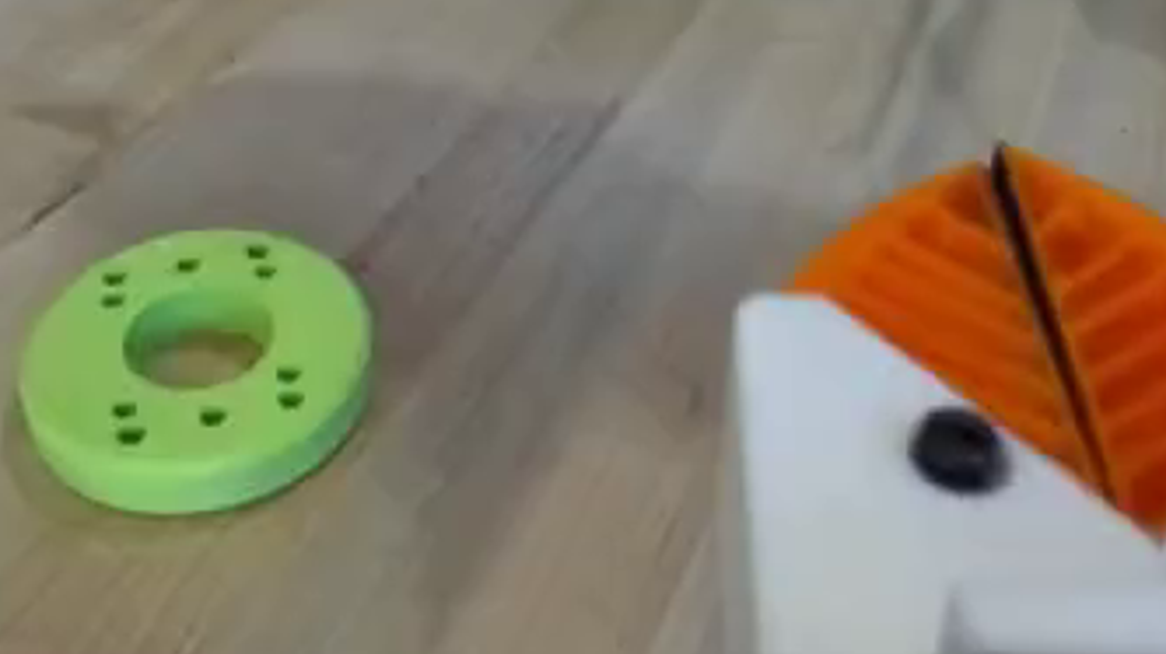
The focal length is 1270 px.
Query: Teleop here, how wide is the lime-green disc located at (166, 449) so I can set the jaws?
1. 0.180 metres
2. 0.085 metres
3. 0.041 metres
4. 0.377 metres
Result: 2.
